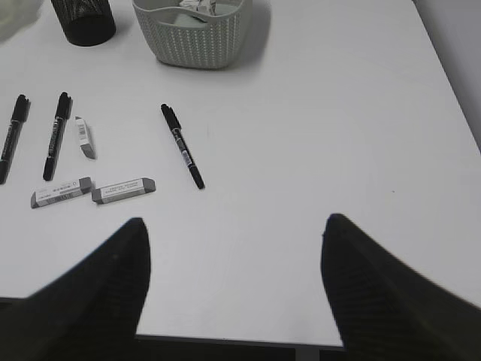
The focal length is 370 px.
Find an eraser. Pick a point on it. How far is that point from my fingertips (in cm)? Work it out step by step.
Where the fingertips would meet: pixel (238, 243), depth ~ 12.1 cm
Eraser: pixel (128, 189), depth ~ 39.4 cm
Ahead = object depth - fingertip depth = 39.4 - 12.1 = 27.3 cm
Right of the fingertips ~ -12.0 cm
Down from the fingertips ~ 0.0 cm
Straight-line distance = sqrt(ahead**2 + right**2 + down**2) = sqrt(27.3**2 + (-12.0)**2 + 0.0**2) = 29.8 cm
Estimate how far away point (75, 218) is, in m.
0.39
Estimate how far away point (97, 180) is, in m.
0.41
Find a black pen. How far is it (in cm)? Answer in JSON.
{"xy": [173, 122], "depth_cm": 45.6}
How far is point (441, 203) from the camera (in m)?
0.39
